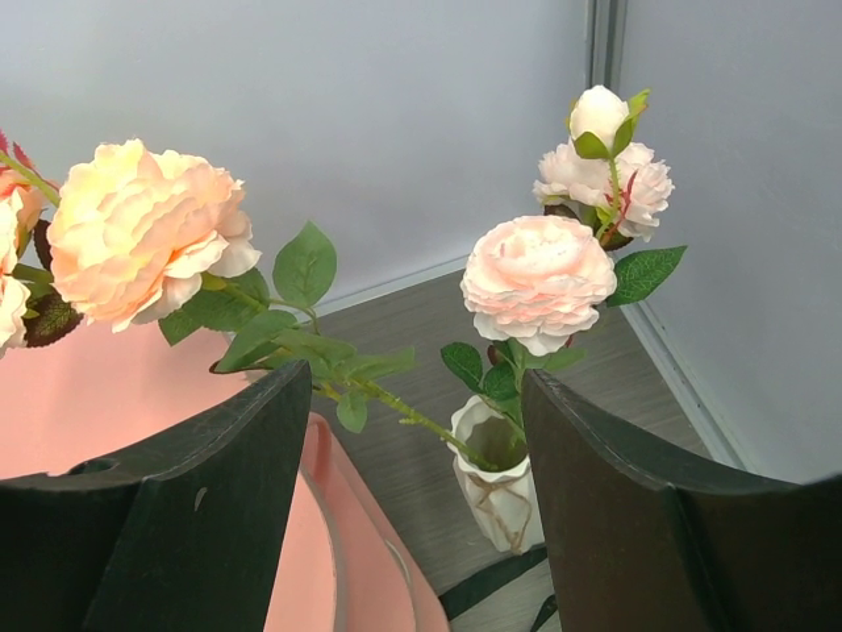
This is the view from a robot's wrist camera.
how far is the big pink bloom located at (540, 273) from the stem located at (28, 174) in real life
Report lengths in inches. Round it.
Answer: It's about 9 inches.
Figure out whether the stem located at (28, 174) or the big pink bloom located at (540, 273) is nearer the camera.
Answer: Pretty sure it's the stem.
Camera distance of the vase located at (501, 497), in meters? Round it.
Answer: Roughly 0.39 meters from the viewpoint.
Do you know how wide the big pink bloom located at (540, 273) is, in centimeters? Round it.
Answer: Something like 8 centimeters.
